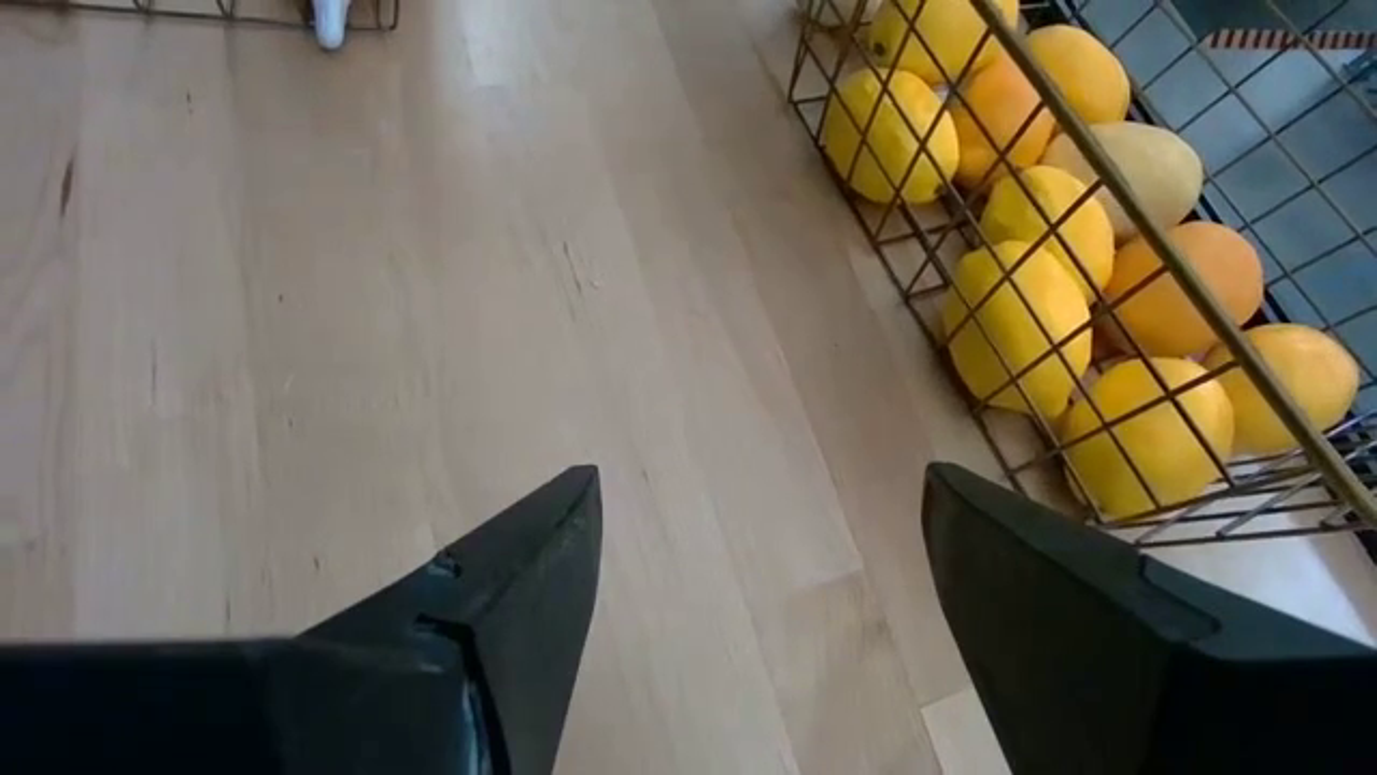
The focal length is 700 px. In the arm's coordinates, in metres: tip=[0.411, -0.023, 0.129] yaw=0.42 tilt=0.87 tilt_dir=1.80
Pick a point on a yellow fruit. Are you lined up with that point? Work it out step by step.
Yellow fruit: at (1313, 364)
Going straight down, the gripper lands at: (632, 640)
Gap right in the image: about 0.261 m
Gap up in the image: about 0.103 m
Image right, in the arm's axes = (cos(yaw), sin(yaw)) = (cos(0.42), sin(0.42)) = (0.913, 0.408)
Image up, in the arm's axes = (-sin(yaw), cos(yaw)) = (-0.408, 0.913)
Move = gap right * image right + gap up * image up = 0.261 * (0.913, 0.408) + 0.103 * (-0.408, 0.913) = (0.196, 0.201) m
Goal = tip + move = (0.411, -0.023) + (0.196, 0.201) = (0.607, 0.178) m
Length of the move = sqrt(0.196^2 + 0.201^2) = 0.281 m
Lined up (within 0.02 m)? 0.281 >= 0.02, so no
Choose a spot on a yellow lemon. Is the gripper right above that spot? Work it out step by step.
Yellow lemon: at (911, 100)
Going straight down, the gripper lands at: (632, 640)
Gap right in the image: about 0.103 m
Gap up in the image: about 0.214 m
Image right, in the arm's axes = (cos(yaw), sin(yaw)) = (cos(0.42), sin(0.42)) = (0.913, 0.408)
Image up, in the arm's axes = (-sin(yaw), cos(yaw)) = (-0.408, 0.913)
Move = gap right * image right + gap up * image up = 0.103 * (0.913, 0.408) + 0.214 * (-0.408, 0.913) = (0.007, 0.237) m
Goal = tip + move = (0.411, -0.023) + (0.007, 0.237) = (0.418, 0.214) m
Length of the move = sqrt(0.007^2 + 0.237^2) = 0.237 m
Lined up (within 0.02 m)? 0.237 >= 0.02, so no
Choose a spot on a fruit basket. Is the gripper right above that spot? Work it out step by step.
Fruit basket: at (1098, 259)
Going straight down, the gripper lands at: (632, 640)
Gap right in the image: about 0.177 m
Gap up in the image: about 0.144 m
Image right, in the arm's axes = (cos(yaw), sin(yaw)) = (cos(0.42), sin(0.42)) = (0.913, 0.408)
Image up, in the arm's axes = (-sin(yaw), cos(yaw)) = (-0.408, 0.913)
Move = gap right * image right + gap up * image up = 0.177 * (0.913, 0.408) + 0.144 * (-0.408, 0.913) = (0.103, 0.204) m
Goal = tip + move = (0.411, -0.023) + (0.103, 0.204) = (0.514, 0.181) m
Length of the move = sqrt(0.103^2 + 0.204^2) = 0.229 m
Lined up (within 0.02 m)? 0.229 >= 0.02, so no
